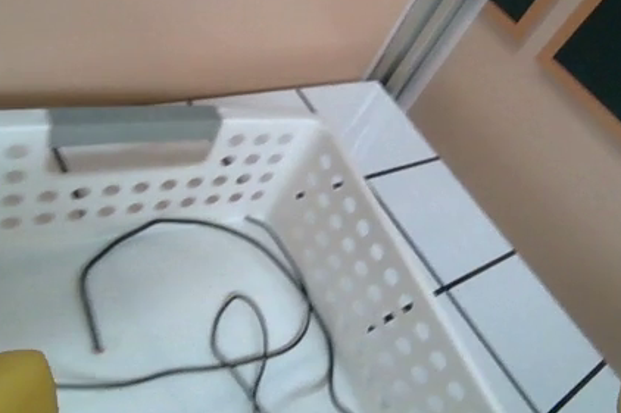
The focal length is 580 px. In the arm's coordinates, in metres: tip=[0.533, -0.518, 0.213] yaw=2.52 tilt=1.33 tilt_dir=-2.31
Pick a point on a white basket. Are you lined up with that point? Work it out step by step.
White basket: at (361, 240)
Going straight down, the gripper lands: below the picture
Offset right in the picture ~ 0.075 m
Offset up in the picture ~ 0.155 m
Picture right, in the arm's axes = (cos(yaw), sin(yaw)) = (cos(2.52), sin(2.52)) = (-0.813, 0.582)
Picture up, in the arm's axes = (-sin(yaw), cos(yaw)) = (-0.582, -0.813)
Move = offset right * picture right + offset up * picture up = 0.075 * (-0.813, 0.582) + 0.155 * (-0.582, -0.813) = (-0.151, -0.082) m
New position = tip + move = (0.533, -0.518) + (-0.151, -0.082) = (0.382, -0.600) m
Length of the move = sqrt((-0.151)**2 + (-0.082)**2) = 0.172 m
Lined up (within 0.02 m)? 0.172 >= 0.02, so no
